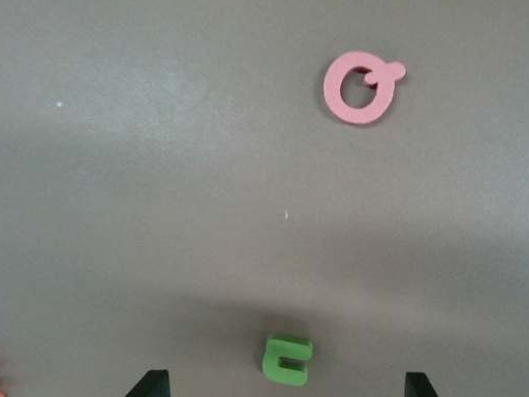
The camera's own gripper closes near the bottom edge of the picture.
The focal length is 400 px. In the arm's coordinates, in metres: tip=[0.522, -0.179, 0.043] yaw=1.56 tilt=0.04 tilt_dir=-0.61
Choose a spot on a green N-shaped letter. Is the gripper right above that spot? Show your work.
Green N-shaped letter: at (282, 347)
Where the gripper would land: (294, 353)
Error right in the picture ≈ -0.006 m
Error up in the picture ≈ 0.003 m
Picture right, in the arm's axes = (cos(yaw), sin(yaw)) = (cos(1.56), sin(1.56)) = (0.011, 1.000)
Picture up, in the arm's axes = (-sin(yaw), cos(yaw)) = (-1.000, 0.011)
Move = error right × picture right + error up × picture up = -0.006 × (0.011, 1.000) + 0.003 × (-1.000, 0.011) = (-0.003, -0.006) m
Goal = tip + move = (0.522, -0.179) + (-0.003, -0.006) = (0.519, -0.185) m
Distance to move = √((-0.003)² + (-0.006)²) = 0.007 m
Lined up (within 0.02 m)? 0.007 < 0.02, so yes
